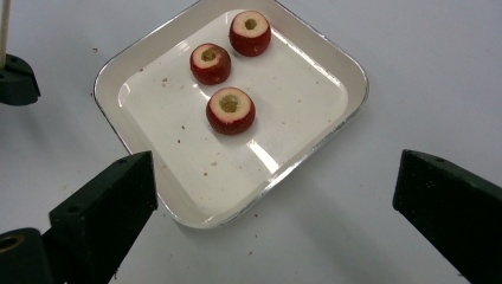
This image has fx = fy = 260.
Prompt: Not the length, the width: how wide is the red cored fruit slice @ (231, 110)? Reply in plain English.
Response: Somewhere near 1.2 in.

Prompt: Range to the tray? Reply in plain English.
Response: 7.2 in or so.

